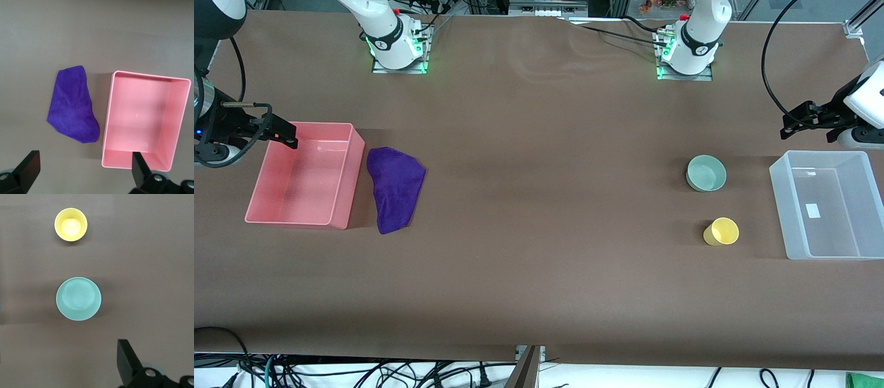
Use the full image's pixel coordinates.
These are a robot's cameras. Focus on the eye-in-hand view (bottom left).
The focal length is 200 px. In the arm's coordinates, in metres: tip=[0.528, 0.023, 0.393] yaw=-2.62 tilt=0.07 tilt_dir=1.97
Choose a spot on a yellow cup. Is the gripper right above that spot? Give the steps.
Yellow cup: pixel (70, 226)
Spot straight below the gripper: (69, 265)
Error right in the image ≈ 0.005 m
Error up in the image ≈ 0.110 m
Image right, in the arm's axes = (cos(yaw), sin(yaw)) = (cos(-2.62), sin(-2.62)) = (-0.867, -0.498)
Image up, in the arm's axes = (-sin(yaw), cos(yaw)) = (0.498, -0.867)
Move = error right × image right + error up × image up = 0.005 × (-0.867, -0.498) + 0.110 × (0.498, -0.867) = (0.050, -0.098) m
Target = tip + move = (0.528, 0.023) + (0.050, -0.098) = (0.578, -0.075) m
Length of the move = √(0.050² + (-0.098)²) = 0.110 m
Lined up (within 0.02 m)? 0.110 ≥ 0.02, so no
